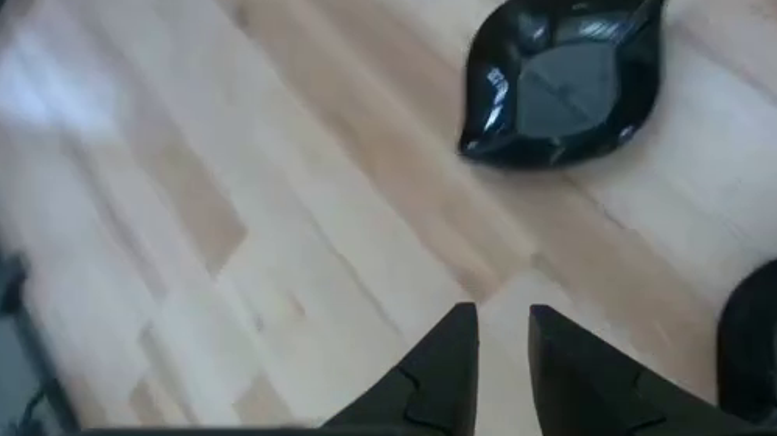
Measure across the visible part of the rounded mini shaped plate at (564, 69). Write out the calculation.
Physical span ≈ 8.8 cm
Opposite edges: (468, 63), (659, 76)
Span in the image = √((659 - 468)² + (76 - 63)²) = 191 px
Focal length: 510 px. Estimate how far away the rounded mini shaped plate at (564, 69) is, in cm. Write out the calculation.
Distance from the camera = focal length × physical span / span in the image = 510 × 8.8 / 191 = 23.5 cm
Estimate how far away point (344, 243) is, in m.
0.301
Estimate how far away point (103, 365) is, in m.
0.397
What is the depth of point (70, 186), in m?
0.425
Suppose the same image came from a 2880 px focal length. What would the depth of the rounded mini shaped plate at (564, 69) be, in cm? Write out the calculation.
Distance from the camera = focal length × physical span / span in the image = 2880 × 8.8 / 191 = 132.7 cm
